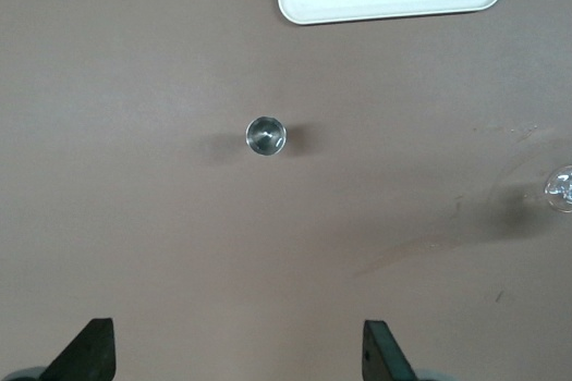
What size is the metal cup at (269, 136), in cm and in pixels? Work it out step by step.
Physical size ≈ 5.7 cm
Edges: (246, 136), (286, 136)
Size in the image = 286 - 246 = 40 px
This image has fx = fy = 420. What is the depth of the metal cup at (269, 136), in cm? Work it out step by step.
Depth = focal length · physical size / size in the image = 420 · 5.7 / 40 = 59.9 cm
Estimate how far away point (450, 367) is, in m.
0.66
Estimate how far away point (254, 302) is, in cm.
65.5
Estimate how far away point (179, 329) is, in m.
0.67
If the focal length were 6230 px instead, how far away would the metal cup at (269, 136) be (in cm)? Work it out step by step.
Depth = focal length · physical size / size in the image = 6230 · 5.7 / 40 = 887.8 cm
